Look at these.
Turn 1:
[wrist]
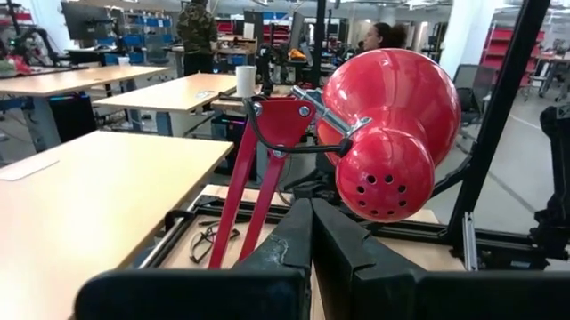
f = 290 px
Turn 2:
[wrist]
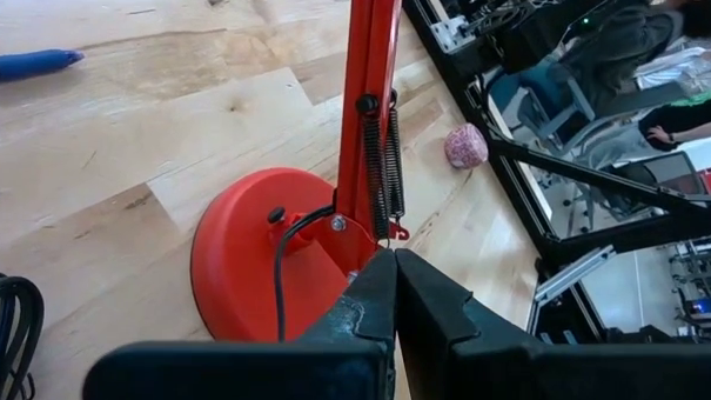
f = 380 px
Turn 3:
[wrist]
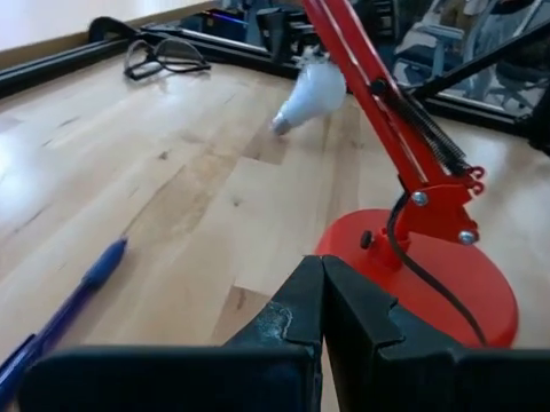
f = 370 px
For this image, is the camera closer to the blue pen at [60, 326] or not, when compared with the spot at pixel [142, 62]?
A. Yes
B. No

A

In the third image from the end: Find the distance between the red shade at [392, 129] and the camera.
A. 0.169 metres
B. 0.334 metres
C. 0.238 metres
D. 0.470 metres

A

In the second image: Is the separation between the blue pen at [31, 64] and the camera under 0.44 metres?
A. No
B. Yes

B

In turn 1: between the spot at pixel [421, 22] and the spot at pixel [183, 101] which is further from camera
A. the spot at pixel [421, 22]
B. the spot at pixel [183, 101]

A

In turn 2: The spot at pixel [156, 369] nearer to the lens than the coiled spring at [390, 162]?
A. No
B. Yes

B

